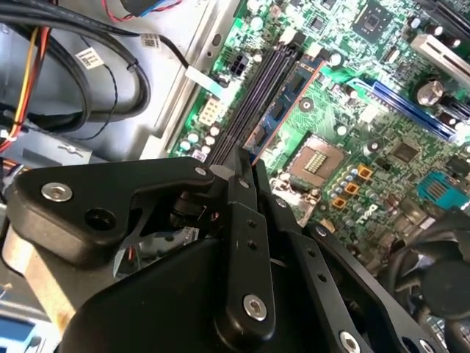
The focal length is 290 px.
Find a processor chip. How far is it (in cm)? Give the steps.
Pixel: (317, 159)
Edge pixels: (305, 180), (328, 144)
Apparent size = √((328 − 305)² + (180 − 144)²) = 43 px
Physical size ≈ 3.8 cm
Distance = focal length × physical size ÷ apparent size = 290 × 3.8 ÷ 43 = 25.6 cm
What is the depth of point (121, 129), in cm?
25.2
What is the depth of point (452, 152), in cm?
26.1
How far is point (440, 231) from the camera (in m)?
0.230
